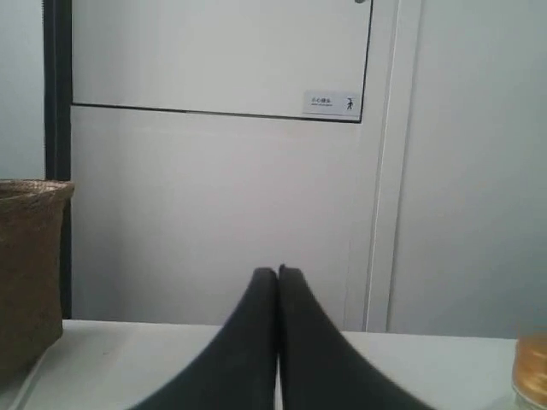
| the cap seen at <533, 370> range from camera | 16.3 in |
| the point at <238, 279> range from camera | 46.7 in |
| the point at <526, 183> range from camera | 44.8 in |
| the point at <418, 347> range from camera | 27.7 in |
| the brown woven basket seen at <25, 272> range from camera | 21.3 in |
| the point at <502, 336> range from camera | 47.0 in |
